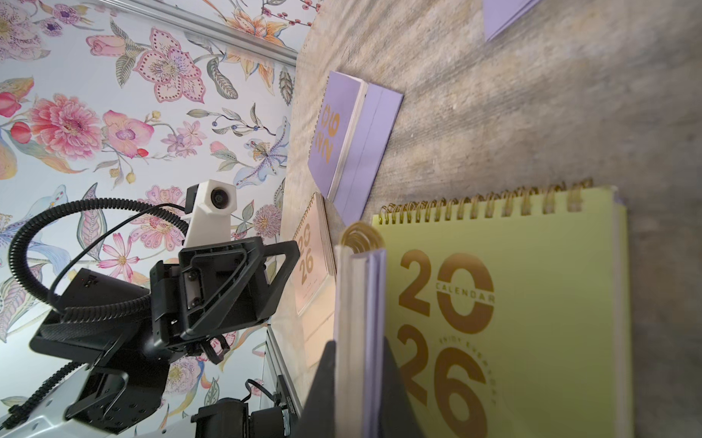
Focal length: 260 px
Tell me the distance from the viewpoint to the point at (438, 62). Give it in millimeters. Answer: Maybe 199 millimeters.
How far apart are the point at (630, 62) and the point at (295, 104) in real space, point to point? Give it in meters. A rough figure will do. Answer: Straight line: 0.65 meters.
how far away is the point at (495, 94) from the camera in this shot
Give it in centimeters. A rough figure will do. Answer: Somewhere near 15 centimeters.
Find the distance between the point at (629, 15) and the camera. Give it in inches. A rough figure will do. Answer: I'd say 4 inches.
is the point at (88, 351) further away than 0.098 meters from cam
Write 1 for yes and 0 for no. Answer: 1
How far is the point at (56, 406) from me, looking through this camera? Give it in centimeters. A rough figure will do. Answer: It's 23 centimeters away.
